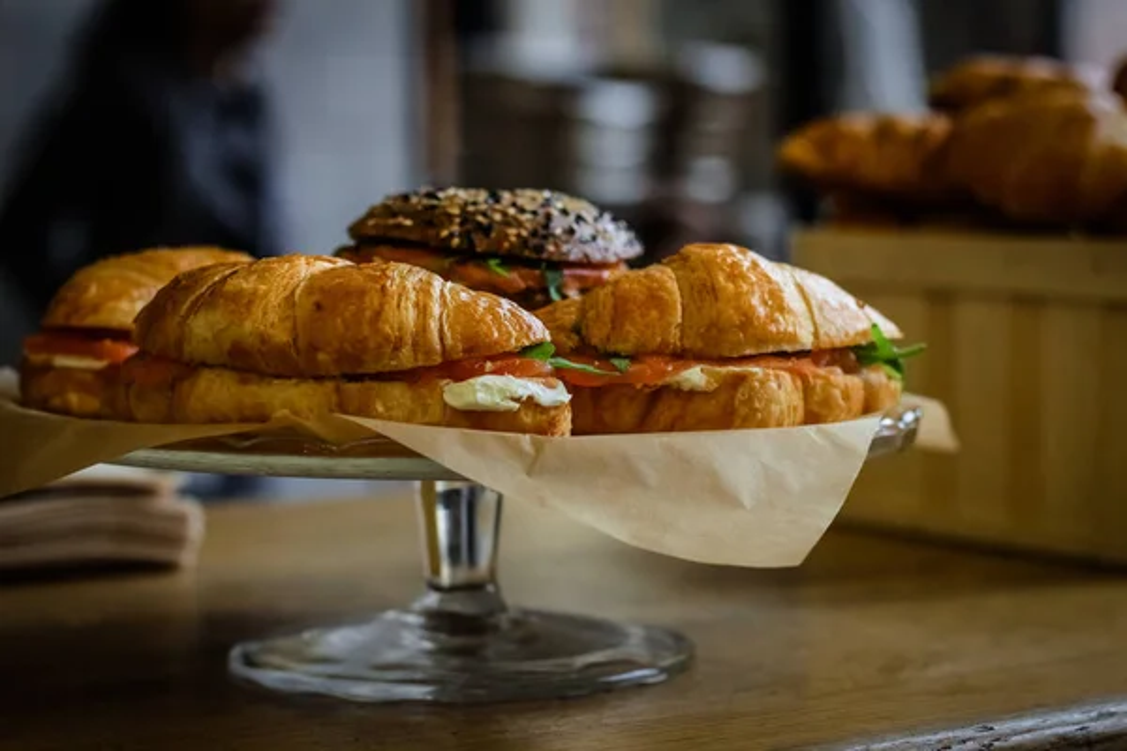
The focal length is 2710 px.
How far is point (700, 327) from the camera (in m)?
0.93
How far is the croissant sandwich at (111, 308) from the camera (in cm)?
99.8
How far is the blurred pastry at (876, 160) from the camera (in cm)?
129.8
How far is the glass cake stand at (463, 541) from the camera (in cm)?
96.2
